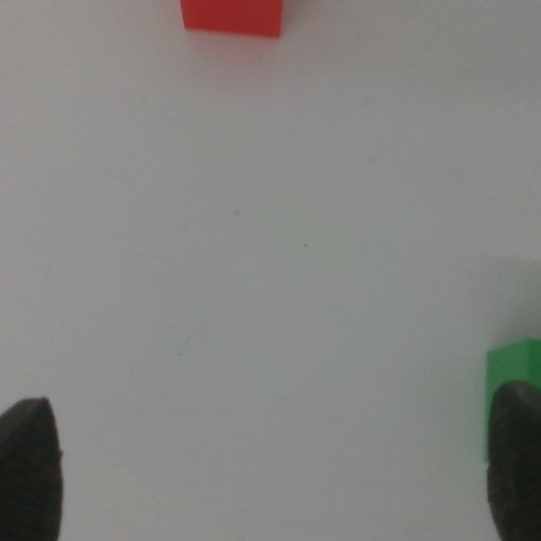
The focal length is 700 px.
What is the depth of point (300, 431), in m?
0.317
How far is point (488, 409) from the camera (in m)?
0.317
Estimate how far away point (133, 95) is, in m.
0.359
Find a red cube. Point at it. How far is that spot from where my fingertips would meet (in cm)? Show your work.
Where the fingertips would meet: pixel (288, 433), depth ≈ 11.9 cm
Red cube: pixel (229, 5), depth ≈ 34.2 cm
Ahead = object depth - fingertip depth = 34.2 - 11.9 = 22.3 cm
Right of the fingertips ≈ -2.1 cm
Down from the fingertips ≈ -15.3 cm
Straight-line distance = √(ahead² + right² + down²) = √(22.3² + (-2.1)² + (-15.3)²) = 27.1 cm
